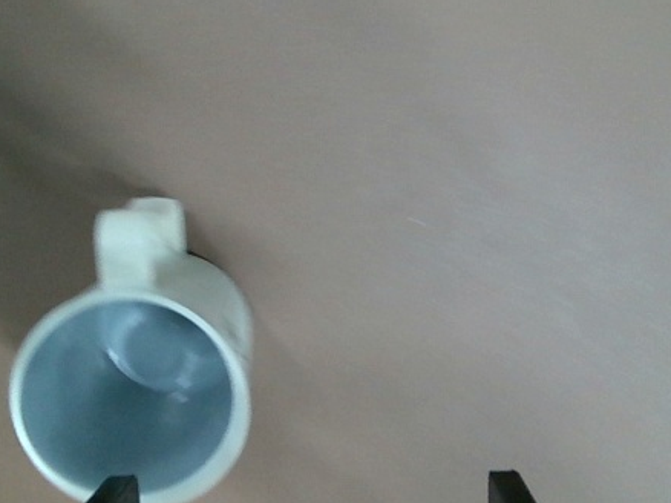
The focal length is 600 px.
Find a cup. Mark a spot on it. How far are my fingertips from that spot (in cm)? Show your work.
Where the fingertips would meet: pixel (317, 482), depth ≈ 16.4 cm
Cup: pixel (129, 378), depth ≈ 29.3 cm
Forward = object depth - fingertip depth = 29.3 - 16.4 = 12.9 cm
Right of the fingertips ≈ -10.1 cm
Down from the fingertips ≈ -0.4 cm
Straight-line distance = √(forward² + right² + down²) = √(12.9² + (-10.1)² + (-0.4)²) = 16.4 cm
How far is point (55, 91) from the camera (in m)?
0.27
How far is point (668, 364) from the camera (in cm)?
34.1
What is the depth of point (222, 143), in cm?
28.4
